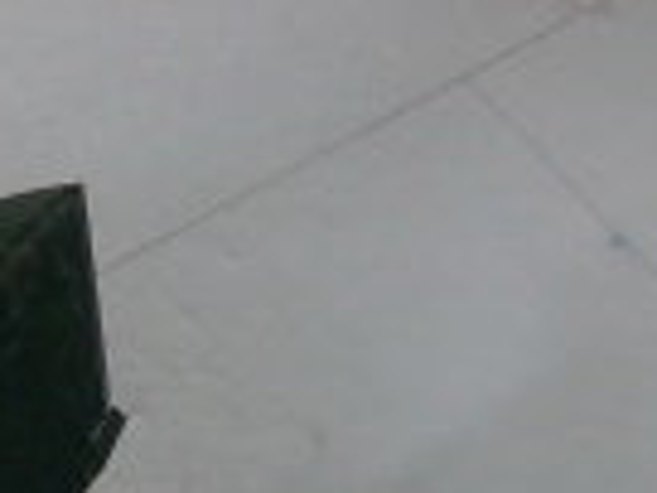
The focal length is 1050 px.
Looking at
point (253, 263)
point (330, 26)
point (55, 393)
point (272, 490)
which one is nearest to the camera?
point (55, 393)

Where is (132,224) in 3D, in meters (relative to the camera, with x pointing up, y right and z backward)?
(0.003, -0.031, -0.174)

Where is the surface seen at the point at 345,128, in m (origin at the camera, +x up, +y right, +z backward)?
(0.020, 0.003, -0.185)

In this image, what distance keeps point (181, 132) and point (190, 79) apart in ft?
0.040

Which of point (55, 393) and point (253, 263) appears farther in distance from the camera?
point (253, 263)

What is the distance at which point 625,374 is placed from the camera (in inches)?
6.18

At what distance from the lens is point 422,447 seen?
0.495 ft

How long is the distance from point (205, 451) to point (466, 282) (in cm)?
4.9

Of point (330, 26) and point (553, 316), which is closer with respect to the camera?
point (553, 316)

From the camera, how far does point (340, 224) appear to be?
0.173 m

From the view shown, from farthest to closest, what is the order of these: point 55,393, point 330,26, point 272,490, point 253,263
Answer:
1. point 330,26
2. point 253,263
3. point 272,490
4. point 55,393

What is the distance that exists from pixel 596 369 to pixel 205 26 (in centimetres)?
9.5

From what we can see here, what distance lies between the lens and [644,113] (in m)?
0.186

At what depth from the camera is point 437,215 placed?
17.4cm

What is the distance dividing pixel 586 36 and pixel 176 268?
0.088 meters

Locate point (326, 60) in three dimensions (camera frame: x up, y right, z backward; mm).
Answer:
(33, 0, -194)

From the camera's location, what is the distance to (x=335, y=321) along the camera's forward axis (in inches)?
6.43

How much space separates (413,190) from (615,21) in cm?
5.7

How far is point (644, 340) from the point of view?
0.526ft

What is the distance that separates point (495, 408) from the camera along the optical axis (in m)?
0.154

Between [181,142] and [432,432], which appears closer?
[432,432]

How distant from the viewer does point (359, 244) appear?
0.171 metres
